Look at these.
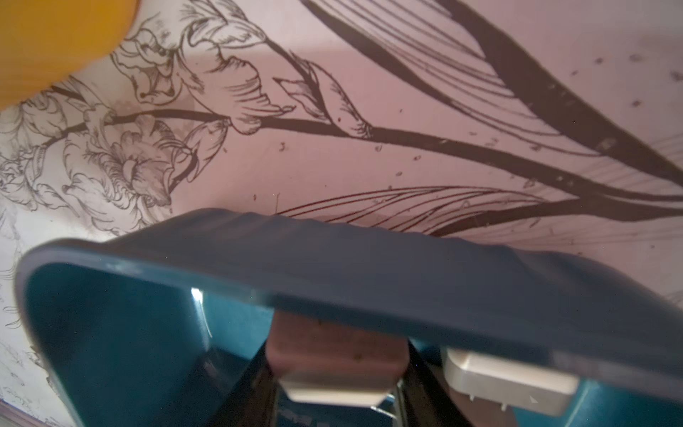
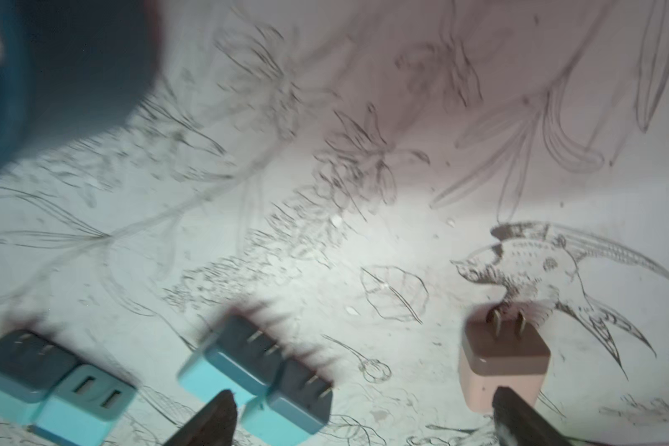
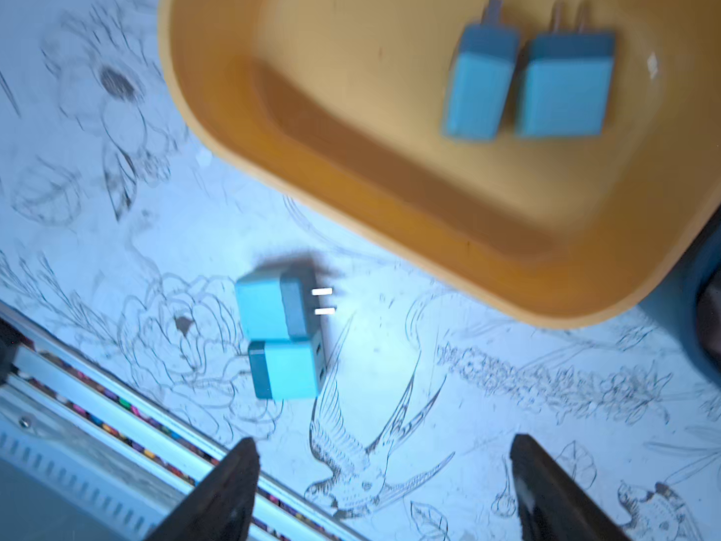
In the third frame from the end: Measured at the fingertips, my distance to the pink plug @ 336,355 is 3cm.
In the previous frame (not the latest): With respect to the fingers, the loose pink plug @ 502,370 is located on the right.
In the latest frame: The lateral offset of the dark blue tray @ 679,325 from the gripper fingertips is 13cm right.
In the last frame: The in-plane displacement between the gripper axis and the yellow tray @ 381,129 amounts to 0cm left and 7cm up.
